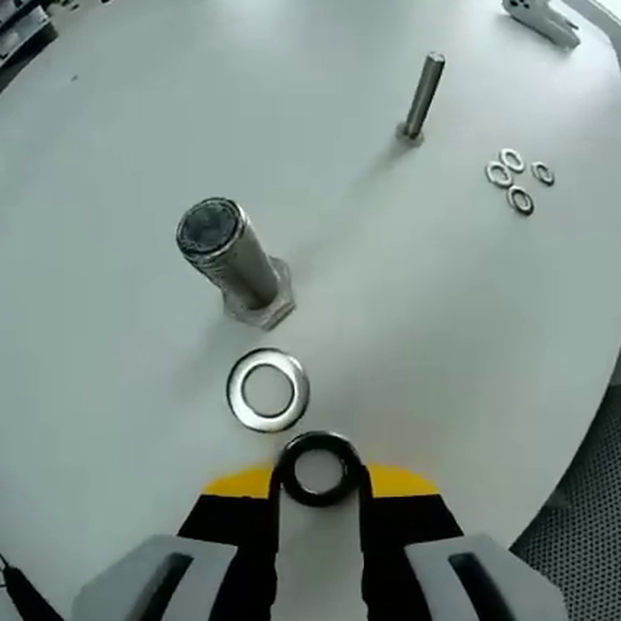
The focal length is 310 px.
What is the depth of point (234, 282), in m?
0.091
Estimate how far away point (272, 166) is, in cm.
14.7
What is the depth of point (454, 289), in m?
0.136
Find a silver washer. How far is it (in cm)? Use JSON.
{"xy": [273, 358], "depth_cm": 13.3}
